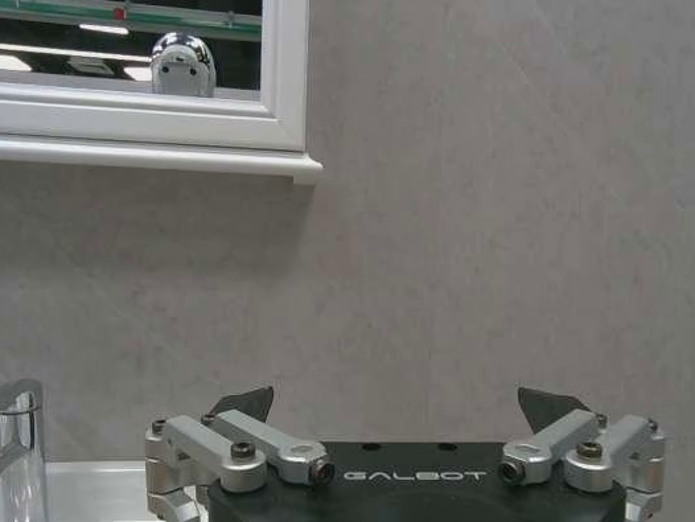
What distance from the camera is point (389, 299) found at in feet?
2.257

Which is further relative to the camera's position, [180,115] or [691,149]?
[691,149]

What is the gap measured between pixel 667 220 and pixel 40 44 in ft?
2.738

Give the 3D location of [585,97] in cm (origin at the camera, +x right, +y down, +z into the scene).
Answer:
(32.9, -22.7, 69.8)

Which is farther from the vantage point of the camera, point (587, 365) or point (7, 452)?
point (587, 365)

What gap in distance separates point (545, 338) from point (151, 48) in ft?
2.049

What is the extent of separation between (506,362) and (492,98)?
36.3 centimetres

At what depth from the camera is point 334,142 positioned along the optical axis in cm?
67.0

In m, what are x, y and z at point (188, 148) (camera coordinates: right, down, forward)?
(-0.167, -0.118, 0.551)

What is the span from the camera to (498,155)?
69.1 centimetres

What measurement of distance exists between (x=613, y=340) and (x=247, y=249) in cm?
53.4

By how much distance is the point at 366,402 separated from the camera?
692 mm

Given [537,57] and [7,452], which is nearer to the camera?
[7,452]

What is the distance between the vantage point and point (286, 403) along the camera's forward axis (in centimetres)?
68.1

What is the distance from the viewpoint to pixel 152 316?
65.8 centimetres

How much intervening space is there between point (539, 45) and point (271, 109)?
1.268ft

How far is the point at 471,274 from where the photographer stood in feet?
2.287

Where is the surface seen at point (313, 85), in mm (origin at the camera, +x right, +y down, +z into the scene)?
(-42, -224, 664)

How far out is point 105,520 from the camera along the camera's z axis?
0.637 meters

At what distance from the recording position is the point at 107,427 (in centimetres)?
65.9

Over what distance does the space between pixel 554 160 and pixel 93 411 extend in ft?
2.273
